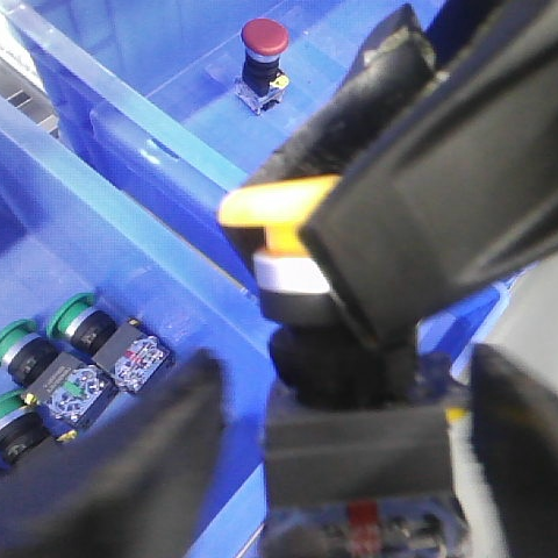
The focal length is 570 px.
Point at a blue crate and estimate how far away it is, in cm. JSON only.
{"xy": [138, 72], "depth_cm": 48.7}
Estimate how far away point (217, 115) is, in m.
0.518
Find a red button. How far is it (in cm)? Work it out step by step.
Position in the image: (263, 35)
Endpoints: (242, 37), (287, 37)
Size in pixels = 287 - 242 = 45 px
Actual size: about 3.7 cm
Depth = focal length * actual size / size in pixels = 570 * 3.7 / 45 = 46.9 cm
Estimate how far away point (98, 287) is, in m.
0.407
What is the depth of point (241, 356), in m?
0.288
